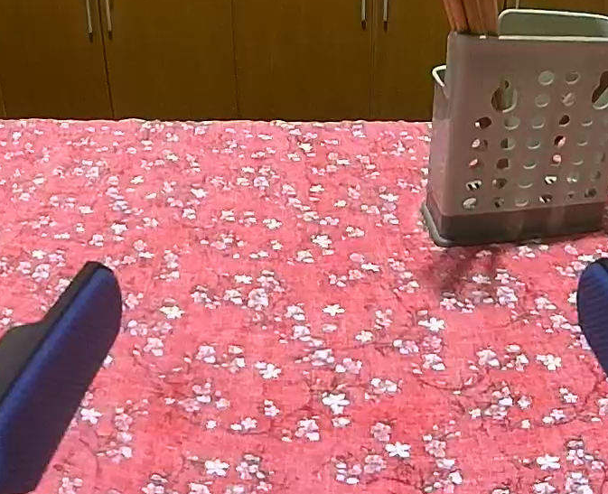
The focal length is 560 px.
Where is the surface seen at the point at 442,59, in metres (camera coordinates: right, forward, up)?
(0.390, 1.463, 0.522)

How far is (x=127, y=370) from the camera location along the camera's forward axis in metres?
0.281

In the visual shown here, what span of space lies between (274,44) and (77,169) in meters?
1.101

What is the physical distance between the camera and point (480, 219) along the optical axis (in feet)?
1.163

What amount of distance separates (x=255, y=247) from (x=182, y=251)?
49 millimetres

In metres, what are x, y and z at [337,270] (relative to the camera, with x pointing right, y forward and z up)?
(0.021, 0.349, -0.015)

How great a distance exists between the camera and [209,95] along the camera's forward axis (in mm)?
1519

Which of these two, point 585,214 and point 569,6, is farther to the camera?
point 569,6

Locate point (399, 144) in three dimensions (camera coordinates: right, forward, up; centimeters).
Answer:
(8.4, 47.9, 8.9)

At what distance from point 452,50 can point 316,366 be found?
18.7 cm

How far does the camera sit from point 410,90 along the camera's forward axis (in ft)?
5.002

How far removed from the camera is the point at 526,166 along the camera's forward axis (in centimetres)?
33.3

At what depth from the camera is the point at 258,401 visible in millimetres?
268

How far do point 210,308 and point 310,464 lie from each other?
0.119 metres

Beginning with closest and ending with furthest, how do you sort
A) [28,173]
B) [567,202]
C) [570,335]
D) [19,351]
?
[19,351]
[570,335]
[567,202]
[28,173]

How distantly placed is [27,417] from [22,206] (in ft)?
1.228

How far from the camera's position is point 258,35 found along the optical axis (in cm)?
141.8

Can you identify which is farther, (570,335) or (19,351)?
(570,335)

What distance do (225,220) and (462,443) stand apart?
22.8cm

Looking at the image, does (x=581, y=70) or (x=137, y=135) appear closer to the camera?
(x=581, y=70)

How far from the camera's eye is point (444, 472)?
230 mm

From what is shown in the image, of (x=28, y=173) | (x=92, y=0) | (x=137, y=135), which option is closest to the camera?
(x=28, y=173)

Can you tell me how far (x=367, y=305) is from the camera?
32.2 centimetres
